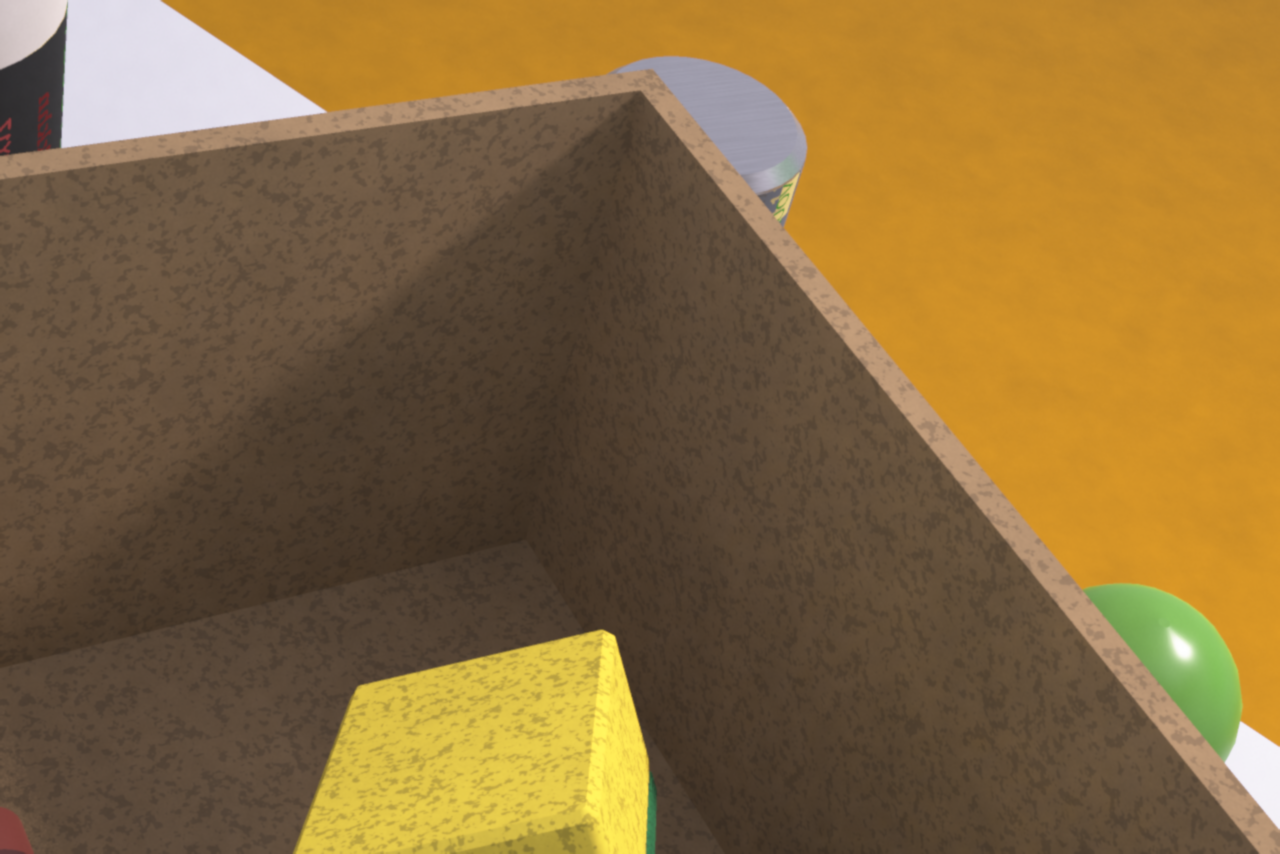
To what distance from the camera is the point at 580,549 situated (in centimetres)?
64.8

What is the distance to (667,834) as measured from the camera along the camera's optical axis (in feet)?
2.00

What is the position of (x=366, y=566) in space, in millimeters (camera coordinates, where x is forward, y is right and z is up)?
(649, -80, -41)

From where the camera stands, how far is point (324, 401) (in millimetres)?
591

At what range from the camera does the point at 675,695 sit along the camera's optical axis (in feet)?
2.02

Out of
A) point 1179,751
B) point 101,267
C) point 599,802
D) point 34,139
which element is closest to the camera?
point 599,802

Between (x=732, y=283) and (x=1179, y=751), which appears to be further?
(x=732, y=283)

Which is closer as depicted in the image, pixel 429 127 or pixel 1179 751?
pixel 1179 751

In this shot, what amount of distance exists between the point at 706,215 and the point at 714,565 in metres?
0.09

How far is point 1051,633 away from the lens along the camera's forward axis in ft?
1.53

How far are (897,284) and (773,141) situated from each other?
1.66 m

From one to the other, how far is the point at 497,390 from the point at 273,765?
0.392 ft

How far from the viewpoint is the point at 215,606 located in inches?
24.73

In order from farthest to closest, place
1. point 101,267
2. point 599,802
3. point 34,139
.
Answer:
point 34,139 → point 101,267 → point 599,802

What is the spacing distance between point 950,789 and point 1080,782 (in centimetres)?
4.8

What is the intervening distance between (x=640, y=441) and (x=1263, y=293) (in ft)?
6.39

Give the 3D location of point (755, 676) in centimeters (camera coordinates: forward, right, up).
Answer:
(57.5, 3.0, -6.4)

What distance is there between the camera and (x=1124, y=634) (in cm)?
61.4

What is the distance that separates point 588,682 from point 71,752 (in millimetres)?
194

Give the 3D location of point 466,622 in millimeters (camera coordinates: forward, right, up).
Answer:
(649, -51, -57)

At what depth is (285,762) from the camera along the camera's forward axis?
59.9 cm

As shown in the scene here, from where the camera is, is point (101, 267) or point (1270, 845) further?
point (101, 267)

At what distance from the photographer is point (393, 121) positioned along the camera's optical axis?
536 mm
